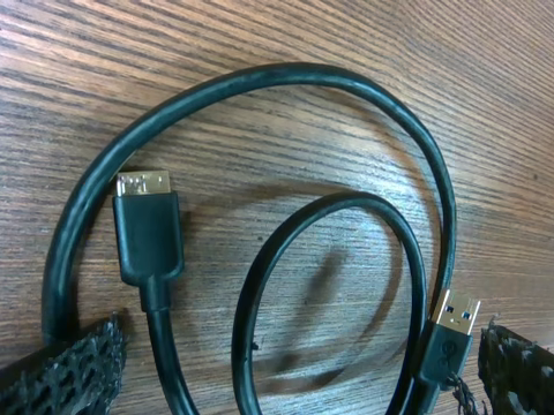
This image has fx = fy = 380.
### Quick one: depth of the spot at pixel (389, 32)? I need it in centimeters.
Its depth is about 12.7 centimeters.

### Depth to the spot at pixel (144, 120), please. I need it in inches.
3.7 inches, roughly.

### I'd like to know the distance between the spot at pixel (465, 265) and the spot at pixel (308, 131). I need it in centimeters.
Roughly 11.2 centimeters.

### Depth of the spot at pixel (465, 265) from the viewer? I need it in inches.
I'd say 6.9 inches.

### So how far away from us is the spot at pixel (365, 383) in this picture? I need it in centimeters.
Close to 15.7 centimeters.

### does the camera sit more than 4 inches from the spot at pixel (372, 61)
Yes

